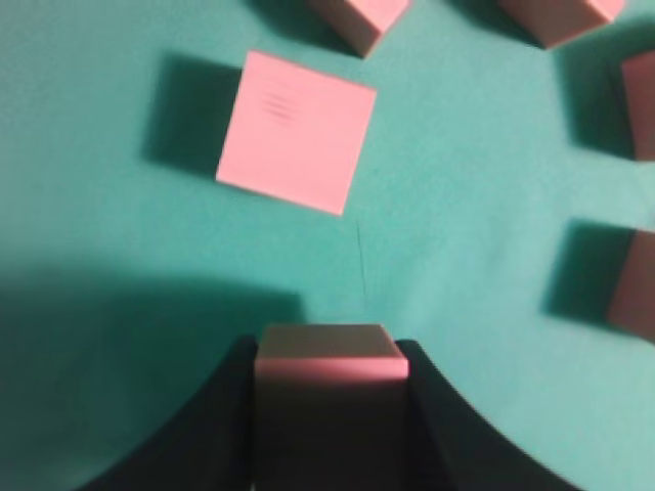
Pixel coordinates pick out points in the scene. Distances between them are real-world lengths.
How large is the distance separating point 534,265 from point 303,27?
0.098 meters

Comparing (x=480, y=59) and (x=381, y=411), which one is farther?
(x=480, y=59)

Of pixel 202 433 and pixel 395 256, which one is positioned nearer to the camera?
pixel 202 433

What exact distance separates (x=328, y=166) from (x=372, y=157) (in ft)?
0.114

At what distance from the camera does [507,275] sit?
0.504ft

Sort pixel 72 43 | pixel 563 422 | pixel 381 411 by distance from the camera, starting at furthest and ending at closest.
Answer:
pixel 563 422, pixel 72 43, pixel 381 411

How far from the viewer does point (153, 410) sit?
0.492ft

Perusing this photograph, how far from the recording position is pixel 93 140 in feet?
0.456

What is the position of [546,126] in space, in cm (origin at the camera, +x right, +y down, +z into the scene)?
(6.4, -3.0, 14.9)

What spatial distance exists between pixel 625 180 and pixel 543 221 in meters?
0.028

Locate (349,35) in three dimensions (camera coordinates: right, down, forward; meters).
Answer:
(0.005, -0.051, 0.134)

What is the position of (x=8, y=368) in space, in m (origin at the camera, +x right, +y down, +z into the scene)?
(-0.092, 0.041, 0.145)

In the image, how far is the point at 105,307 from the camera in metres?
0.145

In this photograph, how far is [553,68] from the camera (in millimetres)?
147

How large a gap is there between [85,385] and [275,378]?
0.083 metres

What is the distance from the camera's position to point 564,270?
15.5 centimetres

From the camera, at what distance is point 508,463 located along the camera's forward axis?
71 millimetres

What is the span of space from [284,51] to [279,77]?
32 millimetres

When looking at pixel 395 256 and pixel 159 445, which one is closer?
pixel 159 445

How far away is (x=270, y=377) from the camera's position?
3.71 inches

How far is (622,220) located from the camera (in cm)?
15.5

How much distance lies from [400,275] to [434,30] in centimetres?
7.2

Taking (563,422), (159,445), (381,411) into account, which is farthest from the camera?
(563,422)
